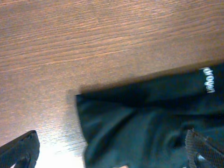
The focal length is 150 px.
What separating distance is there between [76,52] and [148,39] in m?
0.124

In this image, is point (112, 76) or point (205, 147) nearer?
point (205, 147)

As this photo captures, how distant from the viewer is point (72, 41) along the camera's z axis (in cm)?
25.0

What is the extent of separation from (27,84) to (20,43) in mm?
69

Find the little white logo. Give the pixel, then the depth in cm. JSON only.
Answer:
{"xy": [210, 80], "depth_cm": 26.2}

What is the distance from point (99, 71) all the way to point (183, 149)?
0.638 ft

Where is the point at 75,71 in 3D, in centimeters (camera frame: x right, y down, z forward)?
(-6.3, -2.1, 25.9)

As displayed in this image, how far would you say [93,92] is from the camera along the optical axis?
0.878 ft

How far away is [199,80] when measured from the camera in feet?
0.859

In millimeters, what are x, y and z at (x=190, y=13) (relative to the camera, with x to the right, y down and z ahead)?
(132, -119, 251)

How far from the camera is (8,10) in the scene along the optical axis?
23.7 cm

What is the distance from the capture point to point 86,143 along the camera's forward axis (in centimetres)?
28.5

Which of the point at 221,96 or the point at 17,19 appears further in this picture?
the point at 221,96

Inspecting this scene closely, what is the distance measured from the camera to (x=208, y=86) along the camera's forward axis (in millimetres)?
262

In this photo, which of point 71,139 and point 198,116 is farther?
point 71,139

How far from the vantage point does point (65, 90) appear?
0.264 metres

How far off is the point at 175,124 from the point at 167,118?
0.052 ft

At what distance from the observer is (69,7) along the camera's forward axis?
0.240 m
